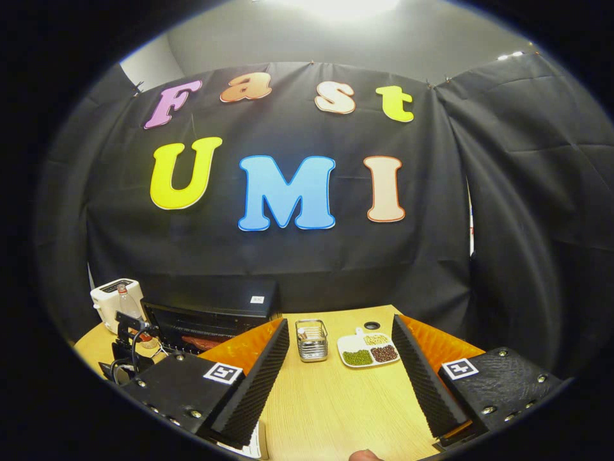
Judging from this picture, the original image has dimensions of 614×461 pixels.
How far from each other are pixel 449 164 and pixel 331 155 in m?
0.511

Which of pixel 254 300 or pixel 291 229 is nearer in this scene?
pixel 254 300

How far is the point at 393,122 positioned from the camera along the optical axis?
711mm

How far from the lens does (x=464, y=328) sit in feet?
2.090

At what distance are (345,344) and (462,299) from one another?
1.972 feet

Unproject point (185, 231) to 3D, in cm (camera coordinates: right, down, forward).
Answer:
(-45.0, 0.1, 66.0)

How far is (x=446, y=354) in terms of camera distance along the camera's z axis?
0.069 meters

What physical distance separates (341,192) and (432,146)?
1.639ft

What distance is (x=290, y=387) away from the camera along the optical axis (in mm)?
308

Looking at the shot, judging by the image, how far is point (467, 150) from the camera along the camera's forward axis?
0.616m

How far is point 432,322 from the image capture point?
2.229 ft

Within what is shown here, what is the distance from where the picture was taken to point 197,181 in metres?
0.652

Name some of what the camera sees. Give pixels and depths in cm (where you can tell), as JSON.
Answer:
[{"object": "meat", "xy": [197, 342]}, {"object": "oven", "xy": [213, 313], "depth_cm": 34.2}]

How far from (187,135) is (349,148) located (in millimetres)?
657

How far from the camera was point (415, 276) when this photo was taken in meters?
0.714

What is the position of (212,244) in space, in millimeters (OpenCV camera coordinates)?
(-334, 52, 669)

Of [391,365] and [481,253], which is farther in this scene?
[481,253]
